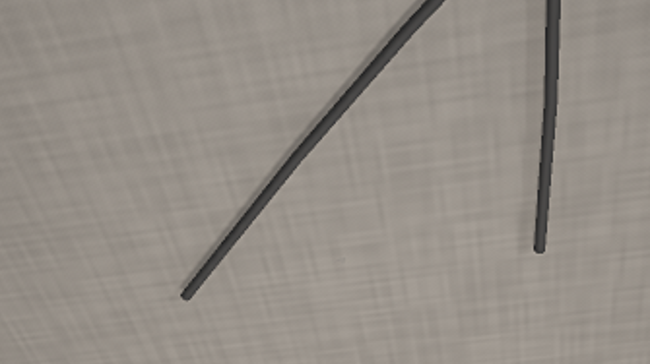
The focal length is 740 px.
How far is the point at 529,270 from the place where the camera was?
0.211 metres

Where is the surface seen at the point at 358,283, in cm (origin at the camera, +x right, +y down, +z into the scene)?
(1.0, 3.0, 21.5)

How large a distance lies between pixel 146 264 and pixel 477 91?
0.344 feet

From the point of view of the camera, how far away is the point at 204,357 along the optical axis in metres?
0.235

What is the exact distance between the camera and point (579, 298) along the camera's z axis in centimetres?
21.8

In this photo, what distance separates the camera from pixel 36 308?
22.3 centimetres

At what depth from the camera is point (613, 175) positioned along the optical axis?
0.192 m

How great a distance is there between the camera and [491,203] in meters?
0.198

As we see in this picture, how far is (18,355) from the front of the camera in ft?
0.772

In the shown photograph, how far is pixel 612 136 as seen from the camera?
0.606 ft

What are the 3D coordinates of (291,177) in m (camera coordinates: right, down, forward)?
(-0.008, -0.001, 0.194)

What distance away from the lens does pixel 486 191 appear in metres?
0.195

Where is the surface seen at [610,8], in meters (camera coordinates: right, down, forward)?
(0.064, -0.039, 0.165)
